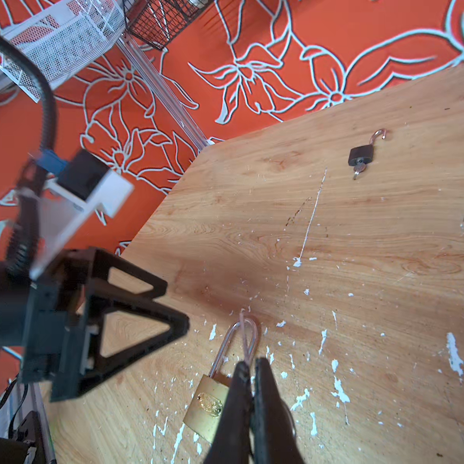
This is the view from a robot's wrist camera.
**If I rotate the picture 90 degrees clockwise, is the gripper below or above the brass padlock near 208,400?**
Below.

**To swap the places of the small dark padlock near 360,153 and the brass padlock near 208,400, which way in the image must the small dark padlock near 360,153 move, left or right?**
Left.

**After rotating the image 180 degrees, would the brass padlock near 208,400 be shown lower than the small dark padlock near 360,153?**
No.

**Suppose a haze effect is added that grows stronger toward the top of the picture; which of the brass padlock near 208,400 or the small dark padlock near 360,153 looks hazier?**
The small dark padlock.

